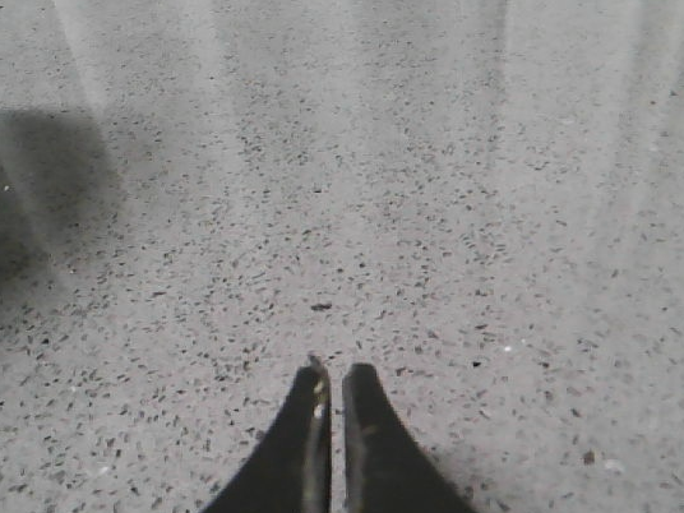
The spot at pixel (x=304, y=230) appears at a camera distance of 225 millimeters.
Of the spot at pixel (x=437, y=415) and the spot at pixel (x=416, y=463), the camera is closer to the spot at pixel (x=416, y=463).
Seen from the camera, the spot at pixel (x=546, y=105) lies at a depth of 282 millimeters.
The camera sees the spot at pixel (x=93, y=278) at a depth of 213 millimeters.
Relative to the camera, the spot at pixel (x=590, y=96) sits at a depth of 284 millimeters.
